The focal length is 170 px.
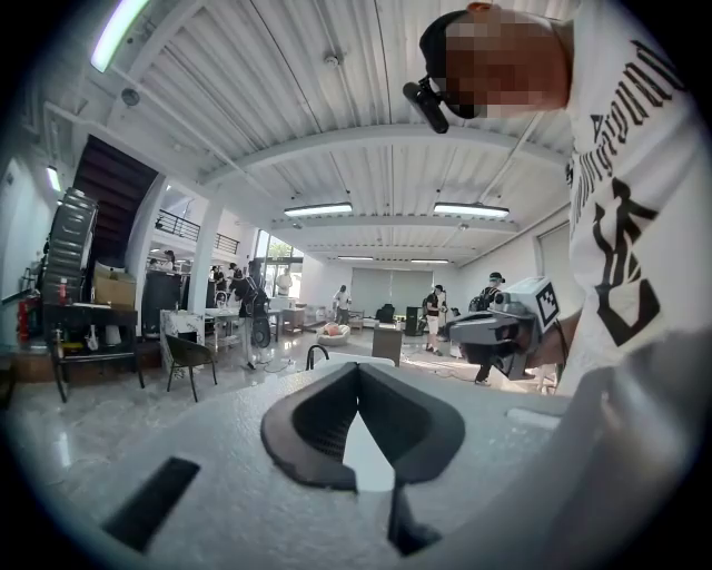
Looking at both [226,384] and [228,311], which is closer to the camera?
[226,384]

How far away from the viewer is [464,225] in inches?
100.59

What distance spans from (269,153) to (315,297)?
4.129 meters

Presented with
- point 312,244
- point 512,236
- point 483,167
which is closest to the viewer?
point 483,167

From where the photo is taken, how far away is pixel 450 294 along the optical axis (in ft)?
16.258

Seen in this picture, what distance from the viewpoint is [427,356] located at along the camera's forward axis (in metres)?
3.394

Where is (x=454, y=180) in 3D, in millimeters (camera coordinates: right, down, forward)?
(1389, -1463, 2000)

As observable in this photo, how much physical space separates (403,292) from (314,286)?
2785mm

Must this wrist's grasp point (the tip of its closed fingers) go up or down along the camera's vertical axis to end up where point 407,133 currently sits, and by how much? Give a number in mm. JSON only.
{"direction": "up", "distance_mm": 1464}

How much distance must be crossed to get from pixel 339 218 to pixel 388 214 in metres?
1.012

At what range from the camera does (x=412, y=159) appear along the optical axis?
176.9 centimetres

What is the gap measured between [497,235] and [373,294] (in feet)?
12.578

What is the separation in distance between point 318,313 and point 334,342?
141.8 centimetres

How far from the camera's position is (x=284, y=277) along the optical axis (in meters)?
4.712

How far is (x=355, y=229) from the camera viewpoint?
4.036m

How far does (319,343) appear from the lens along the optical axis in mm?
4086

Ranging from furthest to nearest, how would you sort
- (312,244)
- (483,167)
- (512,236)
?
(312,244) > (512,236) > (483,167)

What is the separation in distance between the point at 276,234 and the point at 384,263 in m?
3.240

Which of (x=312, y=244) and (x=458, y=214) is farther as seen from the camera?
(x=312, y=244)

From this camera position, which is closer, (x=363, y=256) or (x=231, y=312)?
(x=231, y=312)

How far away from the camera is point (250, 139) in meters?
1.400

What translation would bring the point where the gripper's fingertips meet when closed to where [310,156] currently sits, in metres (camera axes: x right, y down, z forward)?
(-0.595, -1.657, 1.689)

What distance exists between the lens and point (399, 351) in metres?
2.605

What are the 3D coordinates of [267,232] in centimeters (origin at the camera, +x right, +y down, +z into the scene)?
(-217.0, -123.1, 370.3)

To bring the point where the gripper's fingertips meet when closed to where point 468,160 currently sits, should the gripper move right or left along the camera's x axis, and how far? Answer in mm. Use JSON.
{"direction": "right", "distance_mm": 1374}

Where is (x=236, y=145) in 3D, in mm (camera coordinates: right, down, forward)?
(-1464, -1671, 1431)

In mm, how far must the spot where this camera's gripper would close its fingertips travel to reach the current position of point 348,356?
1879
